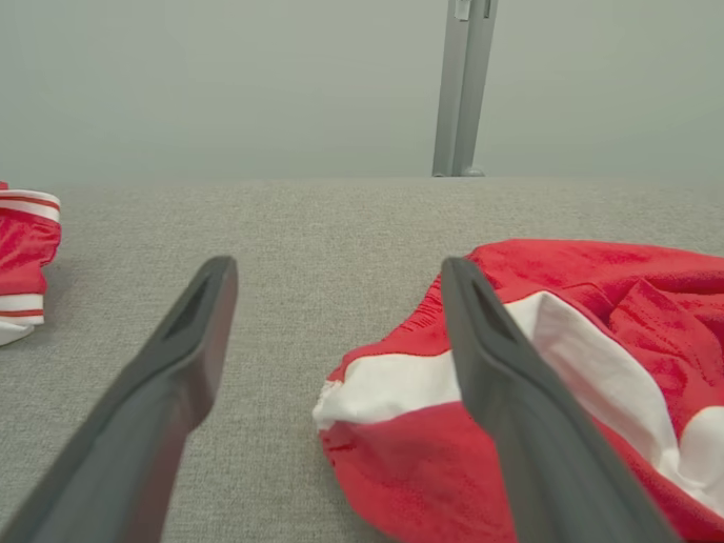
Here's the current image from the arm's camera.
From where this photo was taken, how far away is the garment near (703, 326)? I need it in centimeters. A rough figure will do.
Around 24 centimeters.

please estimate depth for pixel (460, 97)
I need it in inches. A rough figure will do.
I'd estimate 30 inches.

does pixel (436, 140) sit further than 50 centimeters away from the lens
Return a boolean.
True

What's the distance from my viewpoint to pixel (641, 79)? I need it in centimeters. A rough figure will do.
77 centimeters, roughly.

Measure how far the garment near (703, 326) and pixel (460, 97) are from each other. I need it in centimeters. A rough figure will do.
About 60 centimeters.

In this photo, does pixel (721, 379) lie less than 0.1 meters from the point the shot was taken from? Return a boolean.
False

